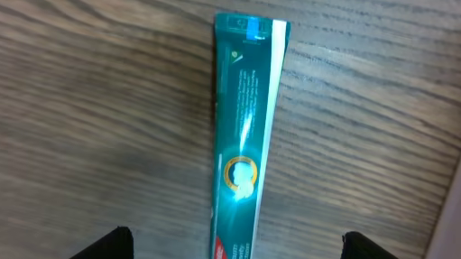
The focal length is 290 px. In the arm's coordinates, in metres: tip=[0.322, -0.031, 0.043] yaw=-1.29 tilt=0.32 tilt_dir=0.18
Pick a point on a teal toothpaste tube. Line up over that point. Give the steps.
Teal toothpaste tube: at (252, 37)
Going straight down, the gripper lands at: (235, 204)
Offset right in the picture ≈ 0.007 m
Offset up in the picture ≈ 0.073 m
Picture right, in the arm's axes = (cos(yaw), sin(yaw)) = (cos(-1.29), sin(-1.29)) = (0.277, -0.961)
Picture up, in the arm's axes = (-sin(yaw), cos(yaw)) = (0.961, 0.277)
Move = offset right * picture right + offset up * picture up = 0.007 * (0.277, -0.961) + 0.073 * (0.961, 0.277) = (0.072, 0.013) m
Target = tip + move = (0.322, -0.031) + (0.072, 0.013) = (0.394, -0.018) m
Length of the move = sqrt(0.072^2 + 0.013^2) = 0.073 m
Lined up before the move (within 0.02 m)? 0.073 >= 0.02, so no
